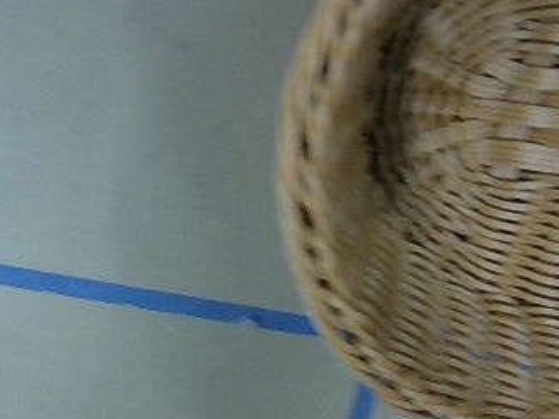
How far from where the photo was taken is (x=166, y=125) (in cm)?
32.6

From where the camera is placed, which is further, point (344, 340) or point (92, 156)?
point (92, 156)

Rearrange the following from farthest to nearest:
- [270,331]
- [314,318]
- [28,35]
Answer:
[270,331], [28,35], [314,318]

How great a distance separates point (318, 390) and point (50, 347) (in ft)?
0.41

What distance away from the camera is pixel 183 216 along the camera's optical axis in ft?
1.11

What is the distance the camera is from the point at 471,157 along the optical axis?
0.32m

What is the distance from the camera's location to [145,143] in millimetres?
329

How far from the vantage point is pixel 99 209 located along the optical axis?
337 mm

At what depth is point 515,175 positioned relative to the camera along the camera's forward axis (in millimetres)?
325

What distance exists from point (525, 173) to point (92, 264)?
7.28 inches

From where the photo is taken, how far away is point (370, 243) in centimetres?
31.4

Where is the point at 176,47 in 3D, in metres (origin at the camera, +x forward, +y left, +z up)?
(0.316, 0.041, 0.064)

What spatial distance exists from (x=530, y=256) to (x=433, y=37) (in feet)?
0.33

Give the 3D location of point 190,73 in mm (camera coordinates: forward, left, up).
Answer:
(320, 36, 55)

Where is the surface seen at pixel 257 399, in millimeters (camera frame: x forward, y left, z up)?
(372, 10, -89)

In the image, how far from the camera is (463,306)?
0.33 meters

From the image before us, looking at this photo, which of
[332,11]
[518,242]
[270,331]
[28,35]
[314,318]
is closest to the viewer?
[332,11]

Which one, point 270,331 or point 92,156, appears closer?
point 92,156

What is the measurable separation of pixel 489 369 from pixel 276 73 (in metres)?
0.14

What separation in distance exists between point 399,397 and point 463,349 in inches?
1.55

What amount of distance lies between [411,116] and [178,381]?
0.527 feet

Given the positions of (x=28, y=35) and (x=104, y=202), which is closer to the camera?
(x=28, y=35)

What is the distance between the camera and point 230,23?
0.31m
